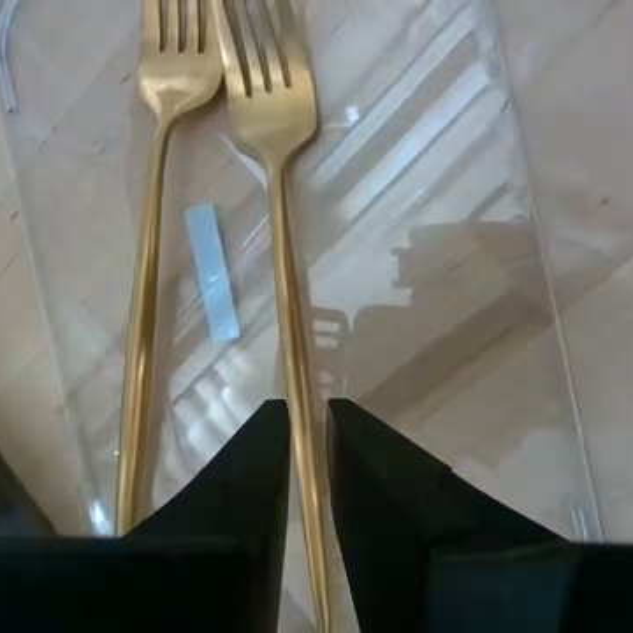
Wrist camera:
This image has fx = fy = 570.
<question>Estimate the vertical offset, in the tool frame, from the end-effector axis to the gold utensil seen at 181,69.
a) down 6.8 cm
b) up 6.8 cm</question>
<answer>b</answer>
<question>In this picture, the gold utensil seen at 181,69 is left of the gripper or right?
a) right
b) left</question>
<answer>b</answer>
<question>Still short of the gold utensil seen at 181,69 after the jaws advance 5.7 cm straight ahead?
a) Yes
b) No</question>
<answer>a</answer>
